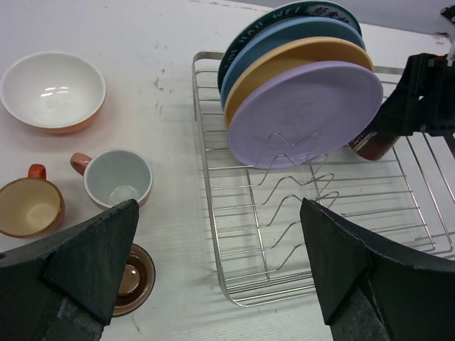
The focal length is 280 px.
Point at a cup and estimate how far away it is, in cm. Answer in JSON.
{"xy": [32, 202], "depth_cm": 32.1}
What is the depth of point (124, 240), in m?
0.13
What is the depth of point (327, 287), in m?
0.11
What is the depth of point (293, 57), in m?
0.29
